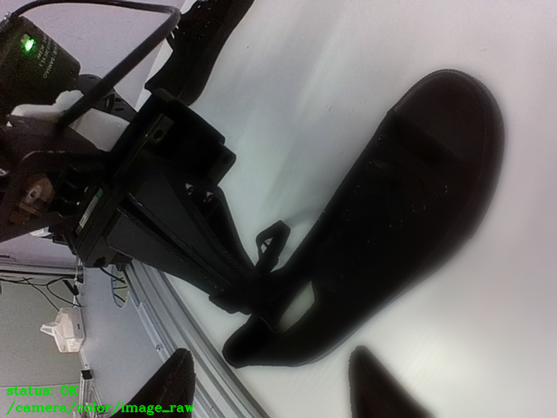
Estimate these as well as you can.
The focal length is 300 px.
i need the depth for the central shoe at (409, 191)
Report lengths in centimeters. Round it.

16

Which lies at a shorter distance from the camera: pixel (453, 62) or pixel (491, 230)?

pixel (491, 230)

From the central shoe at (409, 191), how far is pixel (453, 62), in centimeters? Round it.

12

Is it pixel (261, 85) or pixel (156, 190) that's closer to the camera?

pixel (156, 190)

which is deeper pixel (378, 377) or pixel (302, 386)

pixel (302, 386)

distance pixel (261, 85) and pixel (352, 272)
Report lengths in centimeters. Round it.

24

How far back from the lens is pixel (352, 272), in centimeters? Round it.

17

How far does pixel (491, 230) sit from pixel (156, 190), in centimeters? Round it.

20

